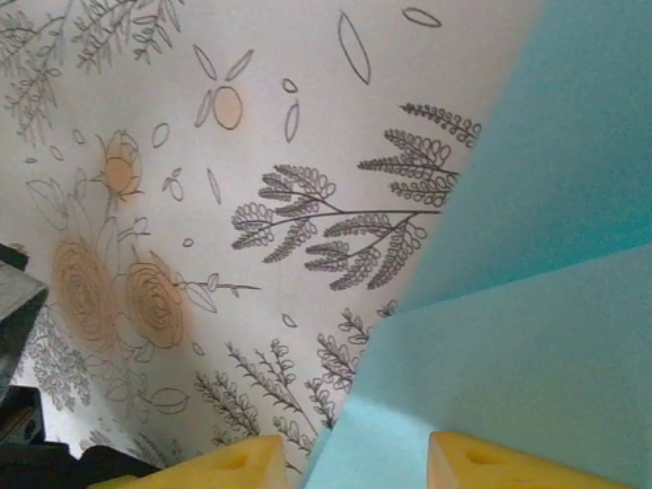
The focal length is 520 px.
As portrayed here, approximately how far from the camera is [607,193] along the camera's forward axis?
0.071 meters

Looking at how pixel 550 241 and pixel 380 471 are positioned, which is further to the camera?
pixel 380 471

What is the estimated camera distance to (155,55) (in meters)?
0.125

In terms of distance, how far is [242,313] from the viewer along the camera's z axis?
0.413ft

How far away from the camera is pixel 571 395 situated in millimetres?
78

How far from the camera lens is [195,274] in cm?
13.4

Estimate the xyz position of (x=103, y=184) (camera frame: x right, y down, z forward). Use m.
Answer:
(-0.064, -0.017, 0.152)

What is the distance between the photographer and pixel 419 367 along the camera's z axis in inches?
3.76

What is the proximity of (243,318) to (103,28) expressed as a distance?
83 mm

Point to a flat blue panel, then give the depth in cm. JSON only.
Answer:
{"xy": [559, 342], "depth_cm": 7.8}

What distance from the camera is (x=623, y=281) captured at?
0.234 ft

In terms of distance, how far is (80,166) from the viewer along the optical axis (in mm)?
157

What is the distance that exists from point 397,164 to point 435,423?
0.161 ft

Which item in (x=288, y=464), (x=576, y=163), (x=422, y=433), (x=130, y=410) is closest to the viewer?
(x=576, y=163)

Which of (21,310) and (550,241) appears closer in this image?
(550,241)

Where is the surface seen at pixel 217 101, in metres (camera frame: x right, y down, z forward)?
(-0.024, -0.031, 0.115)

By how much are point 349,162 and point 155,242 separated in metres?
0.069

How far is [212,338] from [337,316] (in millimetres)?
44
